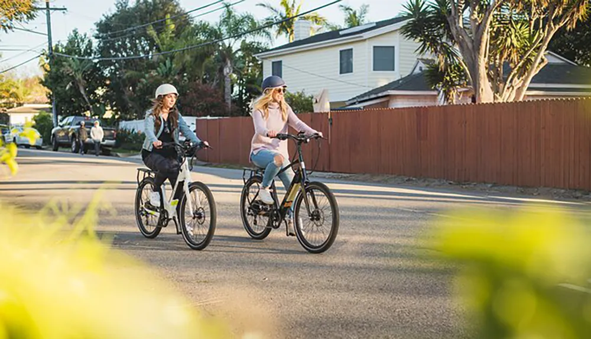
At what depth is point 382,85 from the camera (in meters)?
37.6

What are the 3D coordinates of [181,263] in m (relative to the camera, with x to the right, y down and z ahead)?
(-1.09, 0.90, 7.46)

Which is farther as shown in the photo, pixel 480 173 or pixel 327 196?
pixel 480 173

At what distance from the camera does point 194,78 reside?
51.8 metres

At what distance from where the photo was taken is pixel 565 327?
63 centimetres

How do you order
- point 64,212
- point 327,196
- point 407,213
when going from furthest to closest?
point 407,213 > point 327,196 > point 64,212

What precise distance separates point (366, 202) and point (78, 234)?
12018 millimetres

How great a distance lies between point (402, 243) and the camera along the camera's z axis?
841 cm

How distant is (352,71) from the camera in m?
38.5

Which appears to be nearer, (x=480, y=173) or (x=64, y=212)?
(x=64, y=212)

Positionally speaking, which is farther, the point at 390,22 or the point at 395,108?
the point at 390,22

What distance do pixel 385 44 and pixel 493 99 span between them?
17053 mm

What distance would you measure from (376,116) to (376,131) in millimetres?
442

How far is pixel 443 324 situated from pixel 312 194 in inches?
128

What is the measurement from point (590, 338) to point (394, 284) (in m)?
5.73

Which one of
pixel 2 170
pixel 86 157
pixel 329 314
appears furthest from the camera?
pixel 86 157

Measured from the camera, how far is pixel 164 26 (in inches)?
2370

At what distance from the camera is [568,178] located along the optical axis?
16234 mm

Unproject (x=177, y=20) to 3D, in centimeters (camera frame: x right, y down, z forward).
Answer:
(-949, -1192, 6241)

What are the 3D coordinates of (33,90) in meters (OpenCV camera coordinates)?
(-1.12, -0.34, 3.32)

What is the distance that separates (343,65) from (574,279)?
38803 mm

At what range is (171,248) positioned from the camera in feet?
27.7

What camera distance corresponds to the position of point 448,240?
708 mm
